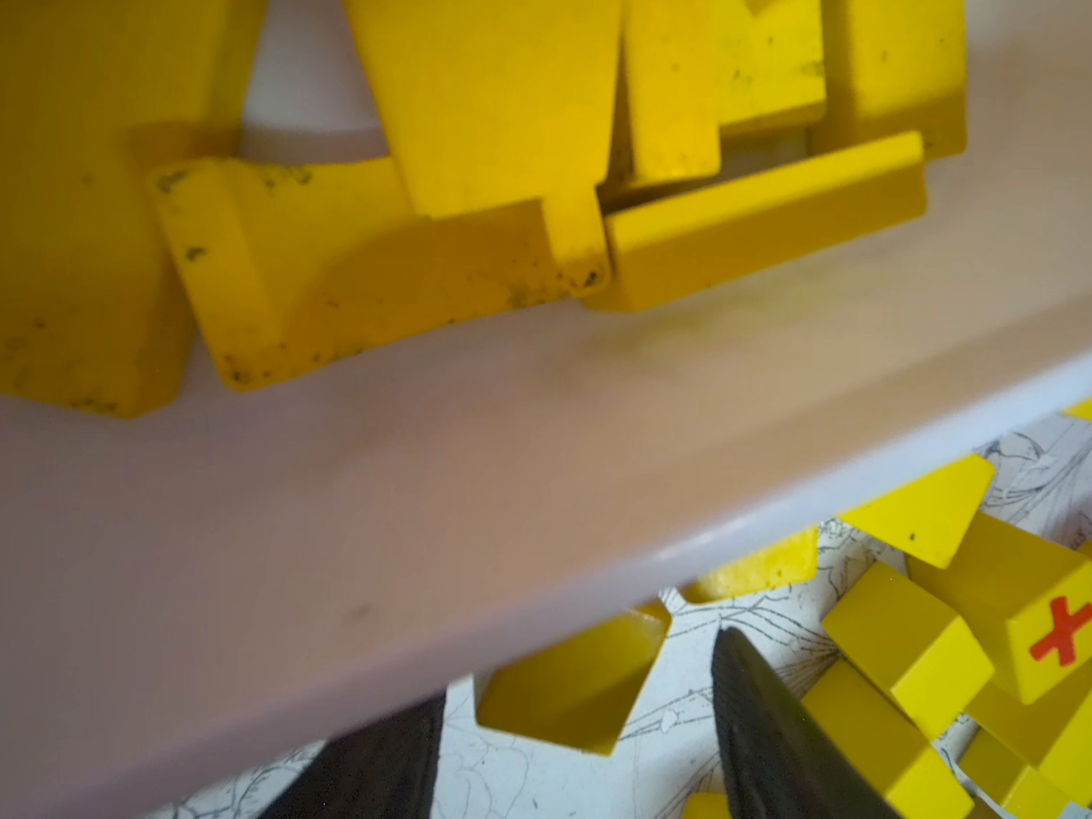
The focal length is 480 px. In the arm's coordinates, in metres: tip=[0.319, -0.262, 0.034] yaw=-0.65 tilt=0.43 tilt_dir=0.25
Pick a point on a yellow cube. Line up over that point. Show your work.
Yellow cube: pixel (895, 629)
Where the gripper would land: (584, 654)
Offset right in the image ≈ 0.084 m
Offset up in the image ≈ -0.014 m (as if seen from straight overhead; perspective puts the point's pixel above the landing spot)
Image right, in the arm's axes = (cos(yaw), sin(yaw)) = (cos(-0.65), sin(-0.65)) = (0.796, -0.605)
Image up, in the arm's axes = (-sin(yaw), cos(yaw)) = (0.605, 0.796)
Move = offset right × image right + offset up × image up = 0.084 × (0.796, -0.605) + (-0.014) × (0.605, 0.796) = (0.058, -0.062) m
New position = tip + move = (0.319, -0.262) + (0.058, -0.062) = (0.377, -0.324) m
Length of the move = √(0.058² + (-0.062)²) = 0.085 m
Lined up before the move (within 0.02 m)? 0.085 ≥ 0.02, so no
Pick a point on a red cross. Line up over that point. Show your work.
Red cross: pixel (1058, 641)
Where the gripper would land: (584, 654)
Offset right in the image ≈ 0.121 m
Offset up in the image ≈ -0.014 m (as if seen from straight overhead; perspective puts the point's pixel above the landing spot)
Image right, in the arm's axes = (cos(yaw), sin(yaw)) = (cos(-0.65), sin(-0.65)) = (0.796, -0.605)
Image up, in the arm's axes = (-sin(yaw), cos(yaw)) = (0.605, 0.796)
Move = offset right × image right + offset up × image up = 0.121 × (0.796, -0.605) + (-0.014) × (0.605, 0.796) = (0.088, -0.084) m
New position = tip + move = (0.319, -0.262) + (0.088, -0.084) = (0.407, -0.346) m
Length of the move = √(0.088² + (-0.084)²) = 0.122 m
Lined up before the move (within 0.02 m)? 0.122 ≥ 0.02, so no
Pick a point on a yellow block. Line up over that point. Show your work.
Yellow block: pixel (99, 57)
Where the gripper would land: (584, 654)
Offset right in the image ≈ -0.068 m
Offset up in the image ≈ 0.096 m
Image right, in the arm's axes = (cos(yaw), sin(yaw)) = (cos(-0.65), sin(-0.65)) = (0.796, -0.605)
Image up, in the arm's axes = (-sin(yaw), cos(yaw)) = (0.605, 0.796)
Move = offset right × image right + offset up × image up = -0.068 × (0.796, -0.605) + 0.096 × (0.605, 0.796) = (0.004, 0.118) m
New position = tip + move = (0.319, -0.262) + (0.004, 0.118) = (0.323, -0.144) m
Length of the move = √(0.004² + 0.118²) = 0.118 m
Lined up before the move (within 0.02 m)? 0.118 ≥ 0.02, so no
